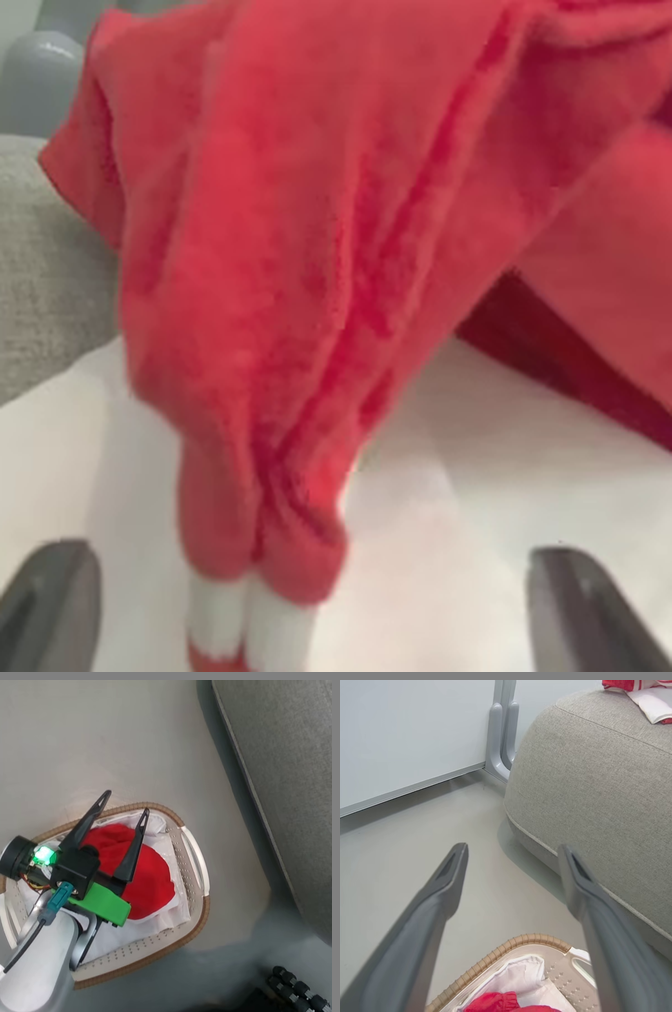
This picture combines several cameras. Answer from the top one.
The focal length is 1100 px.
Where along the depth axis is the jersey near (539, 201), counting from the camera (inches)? 3.7
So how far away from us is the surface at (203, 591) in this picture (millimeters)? 93
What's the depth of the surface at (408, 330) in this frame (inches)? 3.6
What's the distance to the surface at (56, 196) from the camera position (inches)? 9.3
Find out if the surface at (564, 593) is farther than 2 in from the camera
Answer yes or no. Yes
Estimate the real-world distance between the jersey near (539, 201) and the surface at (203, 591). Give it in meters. 0.044
